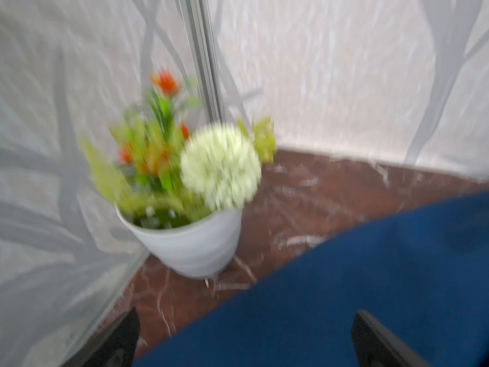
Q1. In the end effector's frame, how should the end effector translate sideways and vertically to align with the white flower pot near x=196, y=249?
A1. Left: 1.7 in, down: 2.0 in

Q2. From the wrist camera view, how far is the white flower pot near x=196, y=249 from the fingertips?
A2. About 5.0 in

